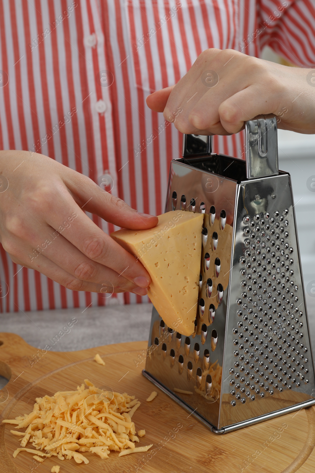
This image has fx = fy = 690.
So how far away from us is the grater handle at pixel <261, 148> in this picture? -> 49.0 centimeters.
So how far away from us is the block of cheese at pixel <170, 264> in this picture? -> 51.5 centimeters.
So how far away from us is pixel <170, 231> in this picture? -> 50.9 centimeters.
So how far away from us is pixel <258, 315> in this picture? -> 53.0 centimeters.
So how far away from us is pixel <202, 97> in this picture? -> 50.9 centimeters.
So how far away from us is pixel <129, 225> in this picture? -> 52.8 centimeters.
